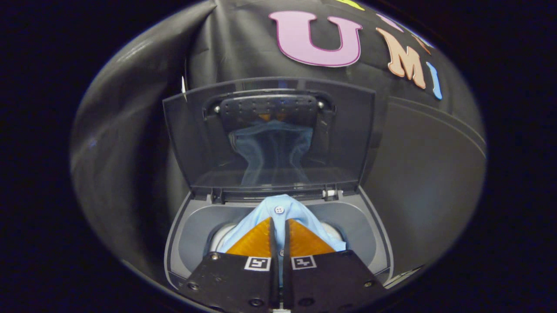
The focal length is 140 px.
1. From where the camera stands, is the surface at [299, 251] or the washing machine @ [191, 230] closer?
surface at [299, 251]
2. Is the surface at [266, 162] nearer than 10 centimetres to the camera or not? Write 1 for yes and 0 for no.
0
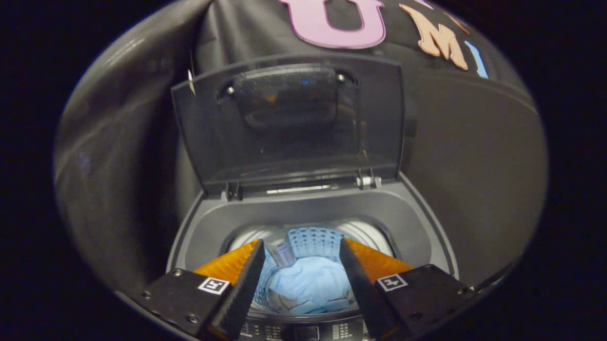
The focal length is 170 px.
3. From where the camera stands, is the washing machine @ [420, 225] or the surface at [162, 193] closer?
washing machine @ [420, 225]
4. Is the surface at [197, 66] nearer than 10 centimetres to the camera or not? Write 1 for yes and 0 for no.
0
